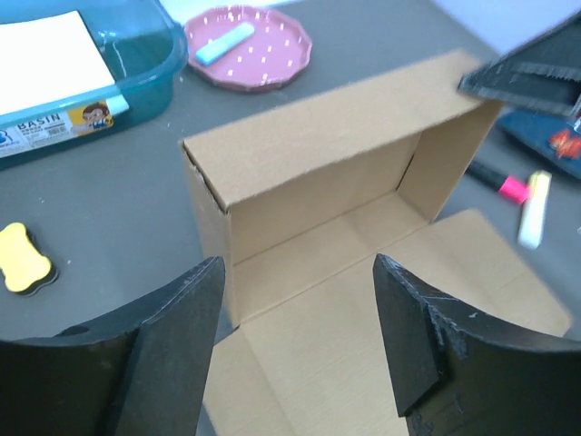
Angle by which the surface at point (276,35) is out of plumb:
88°
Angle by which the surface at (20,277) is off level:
2°
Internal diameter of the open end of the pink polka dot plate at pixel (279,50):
18cm
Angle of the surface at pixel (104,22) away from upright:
32°
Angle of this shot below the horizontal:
59°
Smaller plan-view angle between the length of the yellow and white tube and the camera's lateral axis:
64°
